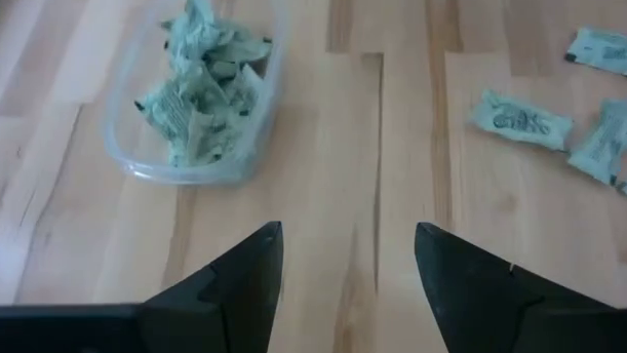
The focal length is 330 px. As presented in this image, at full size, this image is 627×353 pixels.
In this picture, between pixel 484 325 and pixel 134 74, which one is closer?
pixel 484 325

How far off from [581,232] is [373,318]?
5.09 inches

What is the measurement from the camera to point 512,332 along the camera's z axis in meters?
0.060

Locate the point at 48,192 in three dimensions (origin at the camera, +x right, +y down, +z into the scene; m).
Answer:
(-0.189, 0.011, 0.238)

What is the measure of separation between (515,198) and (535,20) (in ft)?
0.456

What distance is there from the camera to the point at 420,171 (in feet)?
0.688

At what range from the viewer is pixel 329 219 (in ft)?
0.679

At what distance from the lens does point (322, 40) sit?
0.254 metres

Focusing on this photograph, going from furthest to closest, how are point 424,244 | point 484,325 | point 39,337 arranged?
point 424,244
point 484,325
point 39,337

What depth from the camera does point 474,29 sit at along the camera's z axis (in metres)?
0.241

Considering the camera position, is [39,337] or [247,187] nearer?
[39,337]

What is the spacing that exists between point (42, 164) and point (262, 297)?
0.254 metres

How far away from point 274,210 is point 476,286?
15.5cm

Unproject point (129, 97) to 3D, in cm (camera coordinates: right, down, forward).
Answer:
(-14.2, -6.1, 25.8)

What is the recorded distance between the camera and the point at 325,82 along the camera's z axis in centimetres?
24.1

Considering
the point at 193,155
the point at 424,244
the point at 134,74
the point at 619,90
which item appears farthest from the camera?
the point at 134,74

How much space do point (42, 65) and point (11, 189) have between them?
110 mm

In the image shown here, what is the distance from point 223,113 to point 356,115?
0.089 m

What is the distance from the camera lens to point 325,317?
7.41 inches

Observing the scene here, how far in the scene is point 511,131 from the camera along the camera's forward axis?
205mm

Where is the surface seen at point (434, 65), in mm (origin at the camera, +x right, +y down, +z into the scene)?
(86, -79, 235)

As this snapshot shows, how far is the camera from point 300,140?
228 mm
